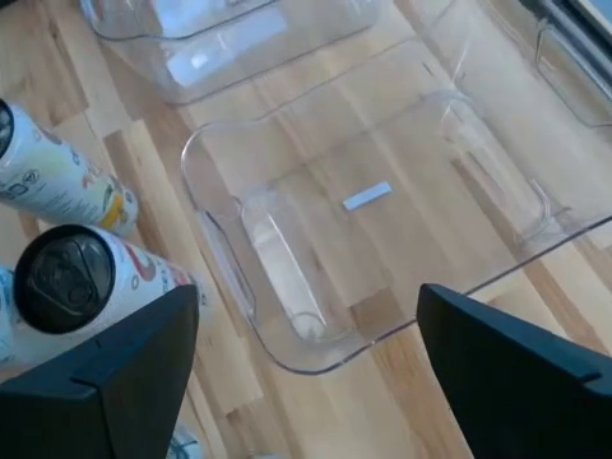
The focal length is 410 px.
Q: please estimate depth for the bin at pixel <370, 203>
A: Approx. 35.3 cm
Q: closest to cam between pixel <165, 384> and pixel <214, 207>?
A: Pixel <165, 384>
Q: What's the z-distance of pixel <281, 385> from the camera?
A: Approx. 32.0 cm
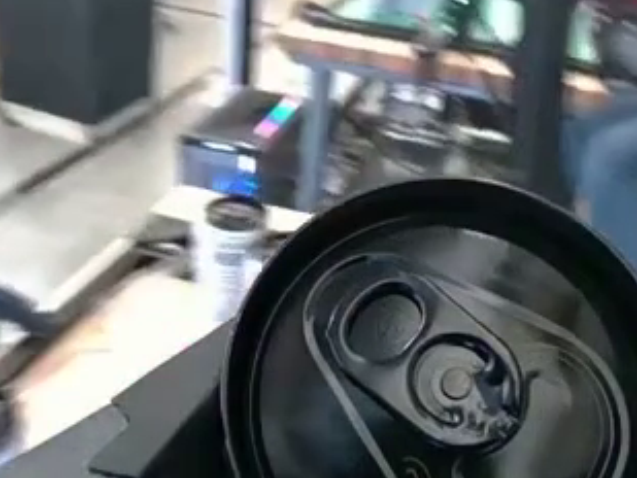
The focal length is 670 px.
Q: please estimate depth for pixel <161, 104>
A: Approx. 349.2 cm
Q: closest to cam between pixel <108, 149> and the can at pixel <452, 384>?
A: The can at pixel <452, 384>
Q: What's the z-distance of pixel <499, 431> from the camera?
A: Approx. 8.0 cm
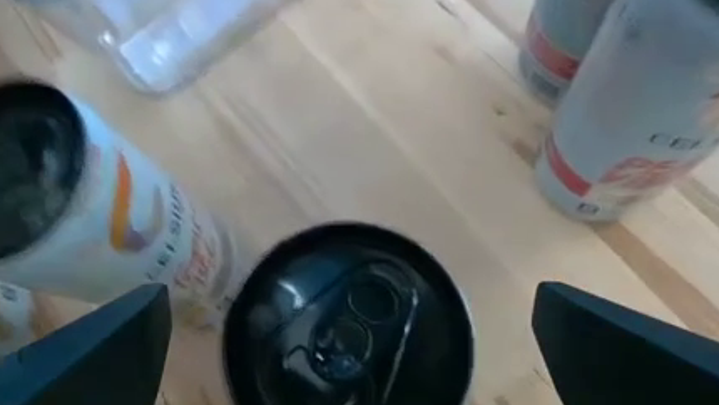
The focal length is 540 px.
Q: please estimate depth for pixel <59, 402>
A: Approx. 6.4 cm
Q: closest to cam between pixel <238, 231> and pixel <173, 275>?
A: Pixel <173, 275>
Q: What's the z-distance of pixel <661, 12> from the camera?
A: Approx. 14.7 cm
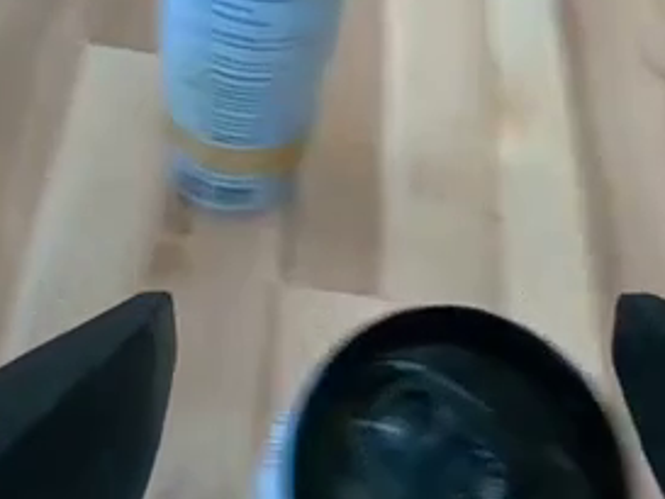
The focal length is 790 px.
Q: please estimate depth for pixel <237, 322>
A: Approx. 29.0 cm
Q: closest to cam between the upright red-banded soda can at pixel <449, 475> and the yellow label at pixel <235, 157>?
A: The upright red-banded soda can
Q: What's the z-distance of pixel <505, 371> from the camera?
A: Approx. 13.0 cm
